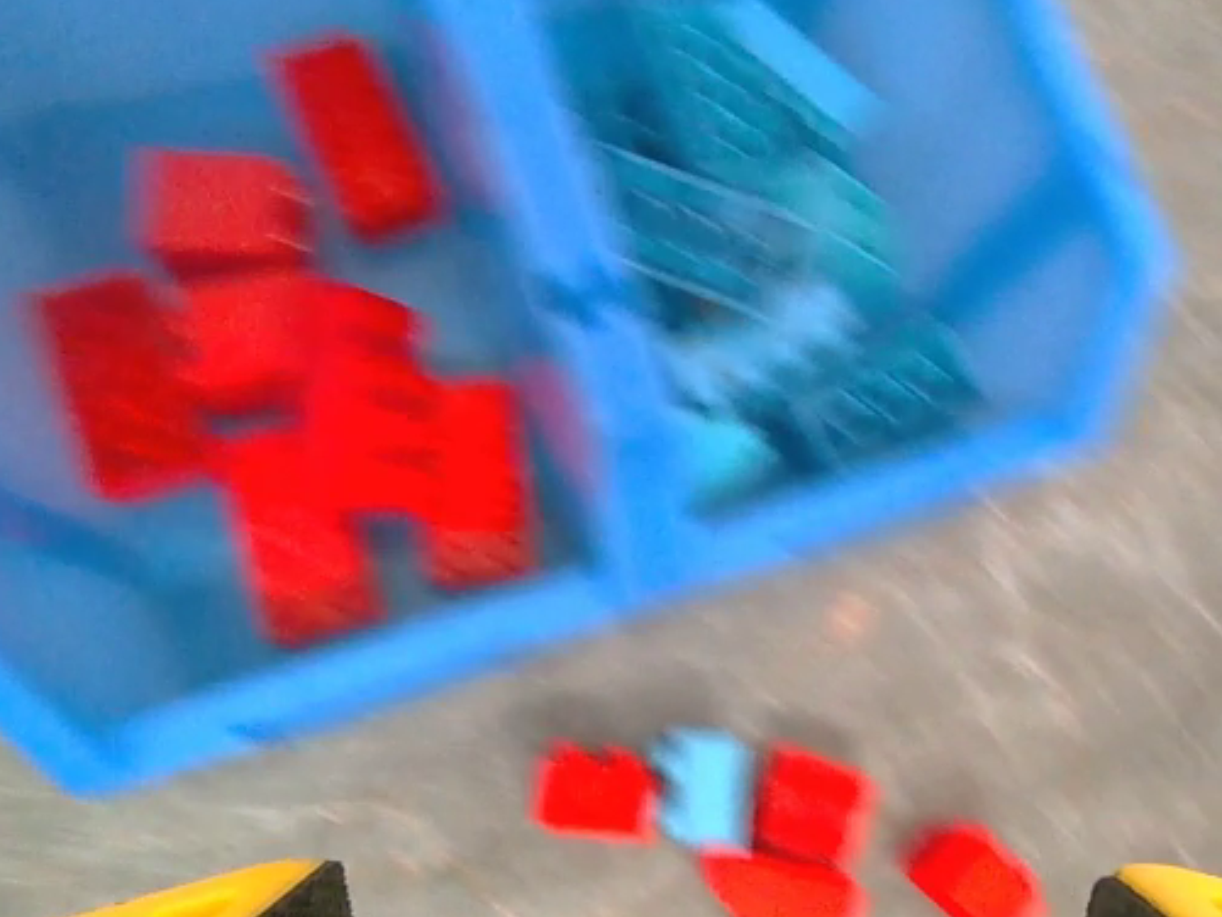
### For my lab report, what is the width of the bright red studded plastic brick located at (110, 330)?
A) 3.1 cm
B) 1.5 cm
A

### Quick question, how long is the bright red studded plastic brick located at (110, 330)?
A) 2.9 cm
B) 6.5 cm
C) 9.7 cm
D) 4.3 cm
B

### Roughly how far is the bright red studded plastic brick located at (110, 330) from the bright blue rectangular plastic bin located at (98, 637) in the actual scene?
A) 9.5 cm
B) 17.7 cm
A

